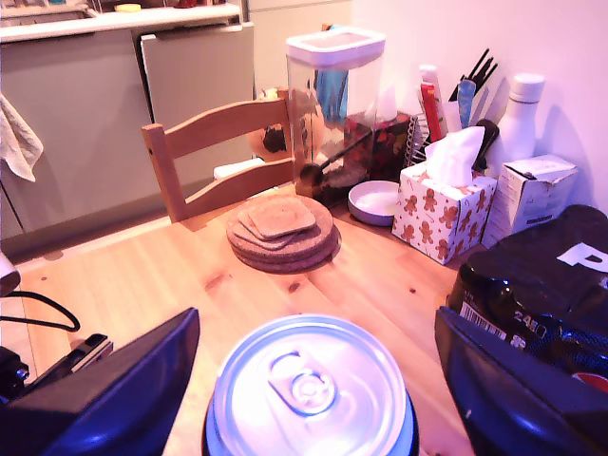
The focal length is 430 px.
Estimate the camera's range to the top can at (312,389). (Unit: centimetres) Answer: Approximately 12.0 centimetres.
Quick one: the surface at (279,222) nearer the lens than the surface at (225,151)? Answer: Yes.
The surface at (213,205) — depth (centimetres)? Answer: Approximately 84.7 centimetres.
